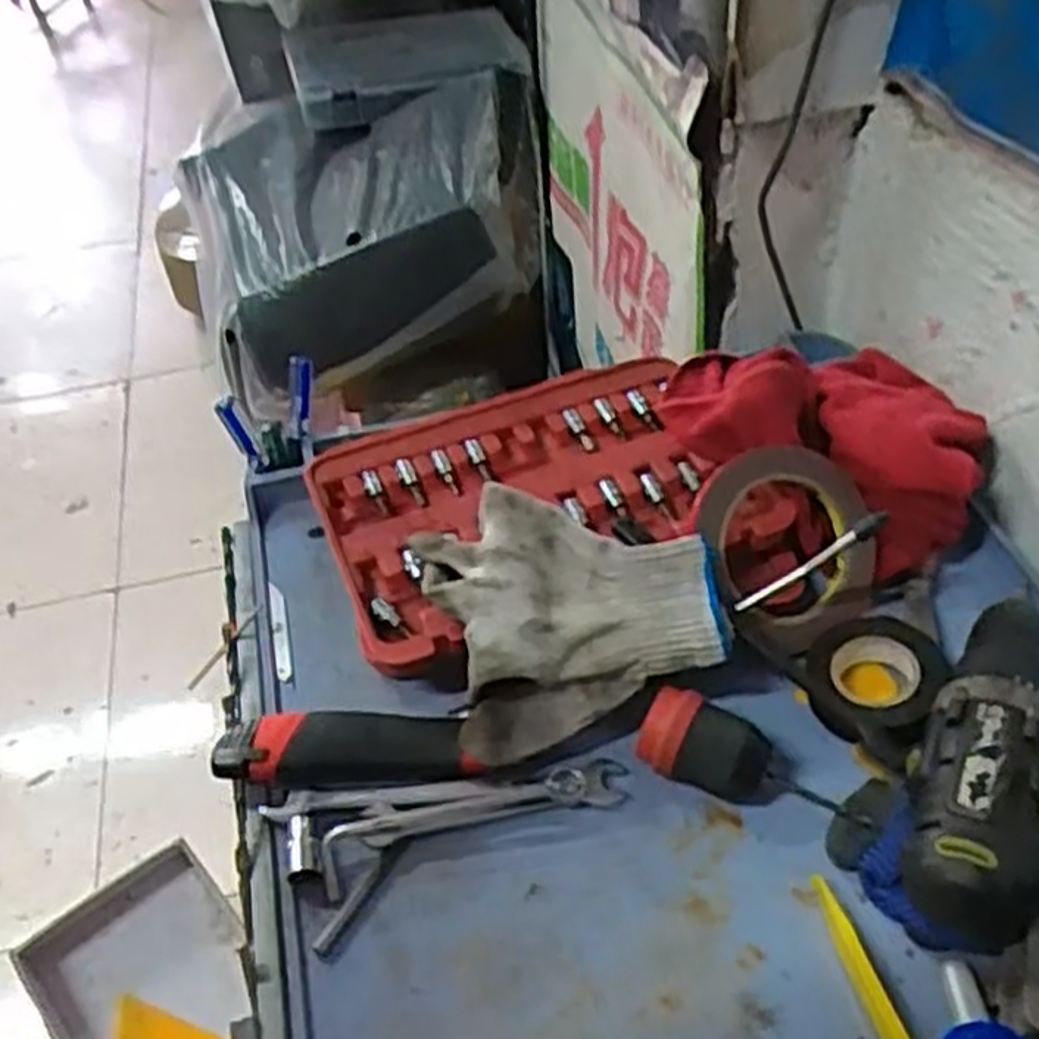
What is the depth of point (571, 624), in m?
0.511
